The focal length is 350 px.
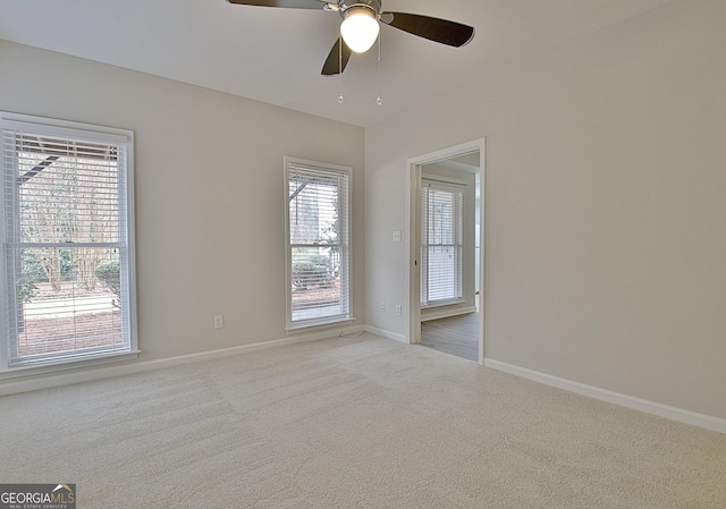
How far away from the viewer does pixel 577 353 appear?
273 cm

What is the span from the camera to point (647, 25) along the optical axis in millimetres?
2363

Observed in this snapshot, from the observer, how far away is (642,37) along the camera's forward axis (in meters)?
2.38

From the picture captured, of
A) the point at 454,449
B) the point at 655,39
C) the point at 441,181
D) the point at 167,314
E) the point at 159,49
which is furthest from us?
the point at 441,181

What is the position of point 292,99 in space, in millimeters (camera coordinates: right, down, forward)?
(-765, -1678, 3771)

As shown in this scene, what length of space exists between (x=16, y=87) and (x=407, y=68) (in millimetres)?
3144

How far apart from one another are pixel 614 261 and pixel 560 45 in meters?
1.74

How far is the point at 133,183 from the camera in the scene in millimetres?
3143

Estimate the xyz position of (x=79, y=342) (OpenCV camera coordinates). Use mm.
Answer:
(-2405, 752, 2969)

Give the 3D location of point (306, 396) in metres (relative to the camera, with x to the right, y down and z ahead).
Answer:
(-0.43, 1.09, 2.69)

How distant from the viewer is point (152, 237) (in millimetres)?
3246

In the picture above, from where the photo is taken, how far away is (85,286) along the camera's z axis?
2980mm

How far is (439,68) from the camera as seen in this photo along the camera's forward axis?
10.2 ft

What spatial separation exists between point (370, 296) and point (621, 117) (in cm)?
319

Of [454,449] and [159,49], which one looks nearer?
[454,449]

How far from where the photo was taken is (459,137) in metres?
3.54

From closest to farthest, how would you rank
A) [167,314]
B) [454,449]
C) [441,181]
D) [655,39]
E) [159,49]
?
[454,449], [655,39], [159,49], [167,314], [441,181]

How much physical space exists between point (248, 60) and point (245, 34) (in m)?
0.39

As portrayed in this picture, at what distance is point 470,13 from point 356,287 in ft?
10.6

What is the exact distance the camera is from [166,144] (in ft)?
10.8

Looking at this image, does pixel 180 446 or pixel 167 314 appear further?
pixel 167 314

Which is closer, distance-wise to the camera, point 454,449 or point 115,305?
point 454,449

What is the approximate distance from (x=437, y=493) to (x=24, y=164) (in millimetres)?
3696
